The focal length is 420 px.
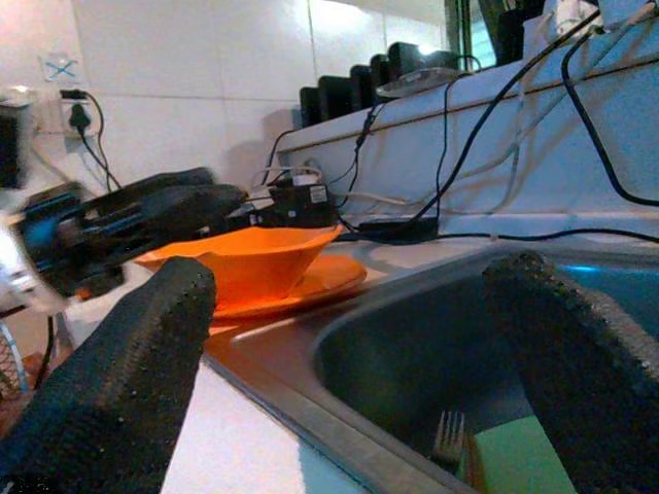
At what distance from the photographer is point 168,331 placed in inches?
2.83

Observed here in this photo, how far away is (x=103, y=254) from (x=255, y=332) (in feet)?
0.398

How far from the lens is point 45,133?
2.464ft

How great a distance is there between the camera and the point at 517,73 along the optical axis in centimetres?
49.3

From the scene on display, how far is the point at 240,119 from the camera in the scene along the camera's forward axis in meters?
0.951

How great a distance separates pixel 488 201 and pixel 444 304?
270 millimetres

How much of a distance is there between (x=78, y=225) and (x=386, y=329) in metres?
0.242

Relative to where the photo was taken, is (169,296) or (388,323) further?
(388,323)

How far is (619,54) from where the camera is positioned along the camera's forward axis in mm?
438

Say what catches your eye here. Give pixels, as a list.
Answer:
- tiled wall [155, 62]

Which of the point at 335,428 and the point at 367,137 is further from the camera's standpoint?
the point at 367,137

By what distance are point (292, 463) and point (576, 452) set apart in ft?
0.401

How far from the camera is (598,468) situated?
0.069m

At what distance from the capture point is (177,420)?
0.255 feet

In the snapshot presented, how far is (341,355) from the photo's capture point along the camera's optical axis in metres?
0.316

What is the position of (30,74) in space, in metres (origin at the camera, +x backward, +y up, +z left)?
(-0.733, 0.296, 0.534)

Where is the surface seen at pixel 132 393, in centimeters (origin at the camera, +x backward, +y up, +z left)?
(-6.2, -2.3, 3.0)

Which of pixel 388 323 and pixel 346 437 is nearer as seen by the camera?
pixel 346 437
